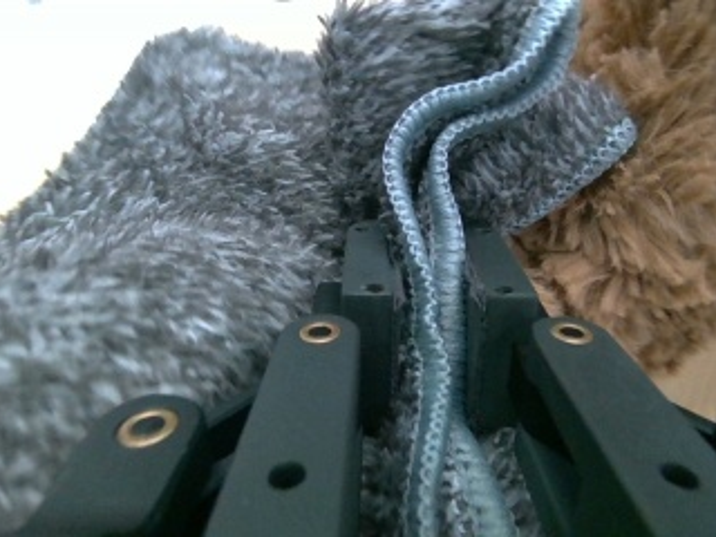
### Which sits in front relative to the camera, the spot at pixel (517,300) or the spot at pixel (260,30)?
The spot at pixel (517,300)

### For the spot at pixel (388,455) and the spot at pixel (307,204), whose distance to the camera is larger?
The spot at pixel (307,204)

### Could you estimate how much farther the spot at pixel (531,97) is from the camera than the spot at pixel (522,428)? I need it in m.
0.034 m

